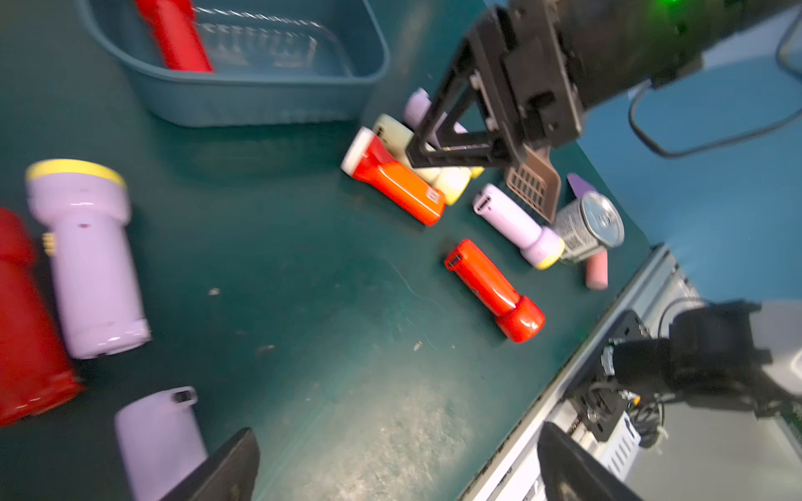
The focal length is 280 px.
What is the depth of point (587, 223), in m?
0.340
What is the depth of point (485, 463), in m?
0.270
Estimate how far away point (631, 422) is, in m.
0.355
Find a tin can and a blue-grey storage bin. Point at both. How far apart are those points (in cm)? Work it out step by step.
Tin can: pixel (589, 225), depth ≈ 33.9 cm
Blue-grey storage bin: pixel (299, 56), depth ≈ 32.3 cm
Difference across the image ≈ 38.9 cm
Depth difference = 33.9 − 32.3 = 1.6 cm
Straight-line distance = √(difference across the image² + depth difference²) = √(38.9² + 1.6²) = 38.9 cm
